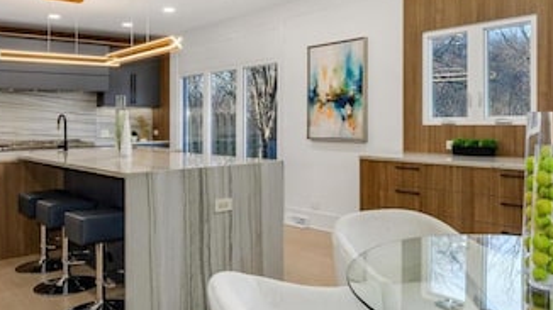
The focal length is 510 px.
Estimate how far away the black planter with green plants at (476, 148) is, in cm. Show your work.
Opposite edges: (449, 147), (498, 148)
Real span ≈ 38.0 cm
Span in the image = √((498 - 449)² + (148 - 147)²) = 49 px
Distance from the camera = focal length × real span / span in the image = 510 × 38.0 / 49 = 395.5 cm
